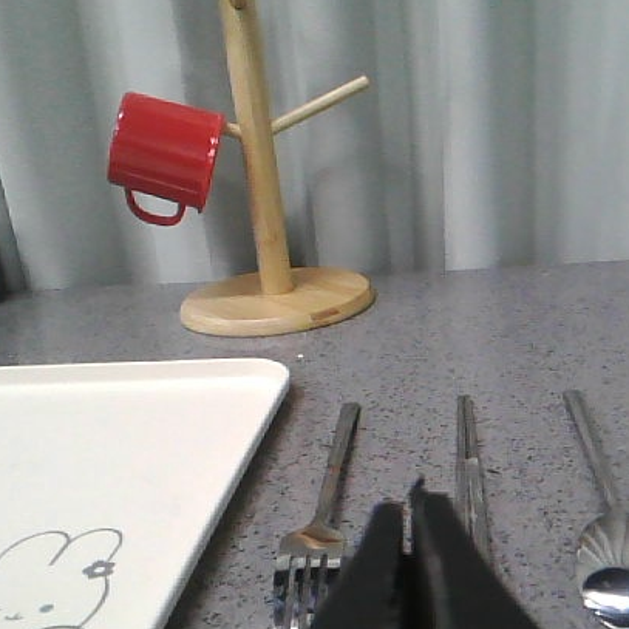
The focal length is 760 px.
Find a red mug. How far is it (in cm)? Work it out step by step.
Position in the image: (164, 141)
Endpoints: (110, 149), (211, 174)
Size in pixels = √((211 − 110)² + (174 − 149)²) = 104 px
True size ≈ 6.7 cm
Distance = focal length × true size / size in pixels = 760 × 6.7 / 104 = 49.0 cm
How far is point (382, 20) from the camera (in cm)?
61.5
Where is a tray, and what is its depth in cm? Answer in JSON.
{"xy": [71, 484], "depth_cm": 35.4}
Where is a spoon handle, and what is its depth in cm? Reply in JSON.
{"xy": [577, 407], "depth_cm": 39.4}
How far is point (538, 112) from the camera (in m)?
0.633
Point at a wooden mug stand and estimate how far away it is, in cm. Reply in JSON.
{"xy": [282, 299], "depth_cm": 57.9}
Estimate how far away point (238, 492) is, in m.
0.339
